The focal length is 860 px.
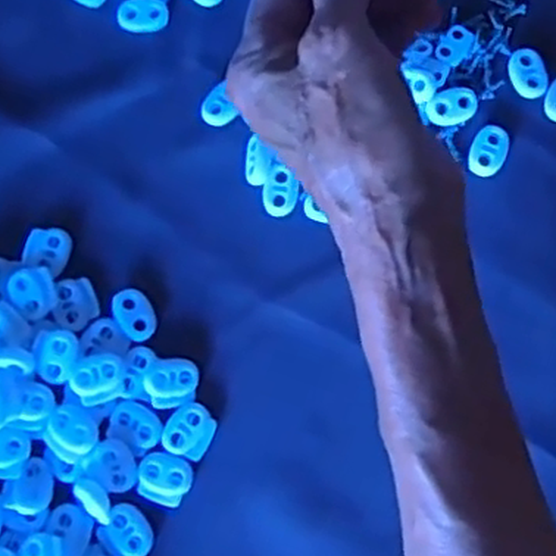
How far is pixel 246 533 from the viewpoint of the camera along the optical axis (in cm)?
36.0

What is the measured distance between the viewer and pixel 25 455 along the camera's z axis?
35.8 cm

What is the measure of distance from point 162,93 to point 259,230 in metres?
0.076

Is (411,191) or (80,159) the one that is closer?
(411,191)

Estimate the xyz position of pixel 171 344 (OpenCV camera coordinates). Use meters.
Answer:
(-0.044, 0.027, 0.368)

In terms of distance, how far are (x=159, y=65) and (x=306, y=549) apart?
21.4 cm

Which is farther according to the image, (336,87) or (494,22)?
(494,22)

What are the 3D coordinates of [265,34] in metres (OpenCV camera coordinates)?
(-0.004, -0.084, 0.289)

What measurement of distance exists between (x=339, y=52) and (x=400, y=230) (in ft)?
0.196

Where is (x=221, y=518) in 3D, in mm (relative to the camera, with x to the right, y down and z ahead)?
(-22, 95, 360)

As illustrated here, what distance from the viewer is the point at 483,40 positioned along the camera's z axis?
1.213 ft

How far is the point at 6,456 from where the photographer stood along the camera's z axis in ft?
1.172

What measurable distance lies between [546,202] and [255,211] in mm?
126

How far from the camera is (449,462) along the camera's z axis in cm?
26.8

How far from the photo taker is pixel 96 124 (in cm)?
37.7

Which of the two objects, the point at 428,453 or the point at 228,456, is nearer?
the point at 428,453

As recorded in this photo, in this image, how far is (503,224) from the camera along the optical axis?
1.198 ft

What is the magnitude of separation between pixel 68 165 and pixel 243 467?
14.8 centimetres

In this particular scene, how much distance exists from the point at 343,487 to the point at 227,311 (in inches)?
3.41

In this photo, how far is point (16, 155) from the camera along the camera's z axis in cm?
37.5

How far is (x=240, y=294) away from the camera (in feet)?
1.213
